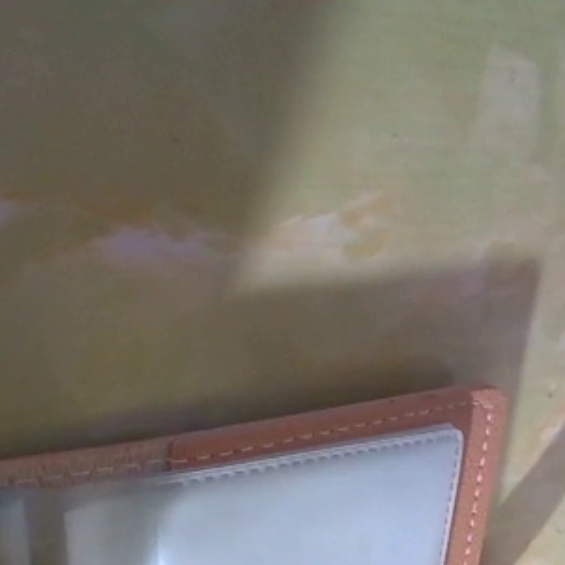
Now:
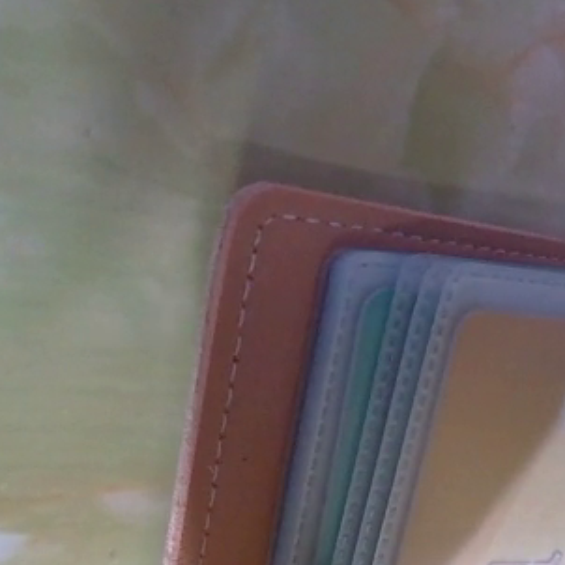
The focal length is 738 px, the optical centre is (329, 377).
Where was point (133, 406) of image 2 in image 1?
out of view
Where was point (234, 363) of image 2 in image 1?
out of view
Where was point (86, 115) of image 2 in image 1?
out of view
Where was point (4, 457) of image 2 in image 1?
out of view
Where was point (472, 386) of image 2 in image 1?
out of view
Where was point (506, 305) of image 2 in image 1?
out of view
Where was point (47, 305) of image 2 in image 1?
out of view
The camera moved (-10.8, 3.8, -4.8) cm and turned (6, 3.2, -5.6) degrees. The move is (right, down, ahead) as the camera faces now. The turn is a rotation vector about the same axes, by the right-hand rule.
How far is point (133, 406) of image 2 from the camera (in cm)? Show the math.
Same point in image 1: out of view, so can't triangulate
Estimated depth: about 7.9 cm
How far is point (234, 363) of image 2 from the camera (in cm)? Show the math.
Same point in image 1: out of view, so can't triangulate
Estimated depth: about 8.1 cm
